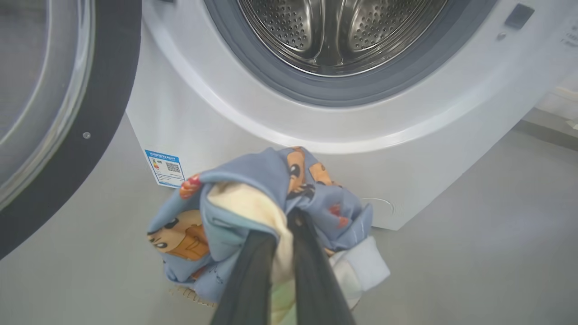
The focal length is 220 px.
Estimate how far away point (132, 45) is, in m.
0.215
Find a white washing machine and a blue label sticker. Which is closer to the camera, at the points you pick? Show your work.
White washing machine: at (392, 84), depth ≈ 29.0 cm
Blue label sticker: at (165, 164), depth ≈ 42.8 cm
Depths: 29.0 < 42.8
Closer to the camera: white washing machine
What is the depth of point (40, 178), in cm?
18.2
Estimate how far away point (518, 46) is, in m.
0.237
